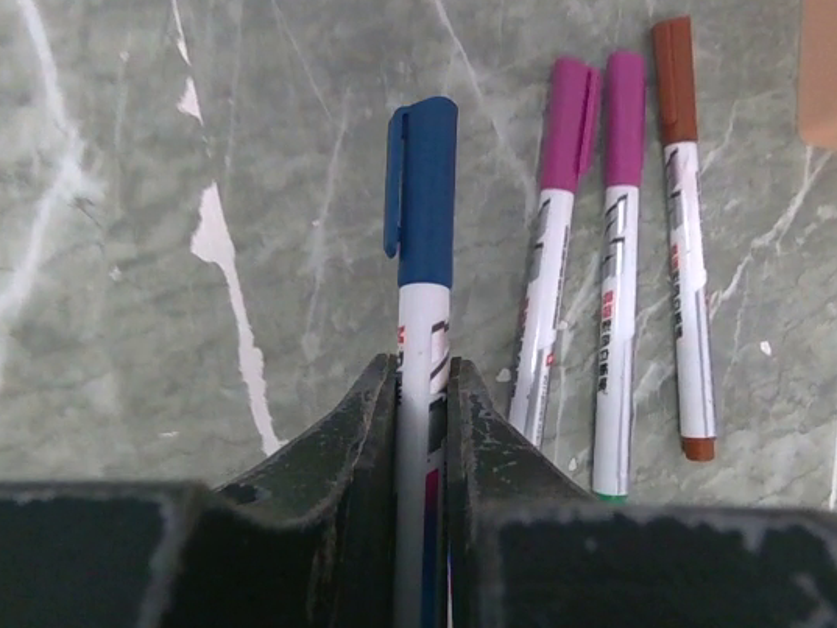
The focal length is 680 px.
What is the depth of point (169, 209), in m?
0.180
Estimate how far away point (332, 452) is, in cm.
9.0
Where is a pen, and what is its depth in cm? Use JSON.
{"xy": [577, 81], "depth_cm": 20.4}
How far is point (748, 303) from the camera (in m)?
0.225
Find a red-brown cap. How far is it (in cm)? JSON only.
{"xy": [672, 35], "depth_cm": 21.1}
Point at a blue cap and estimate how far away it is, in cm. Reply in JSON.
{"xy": [420, 136], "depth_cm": 13.6}
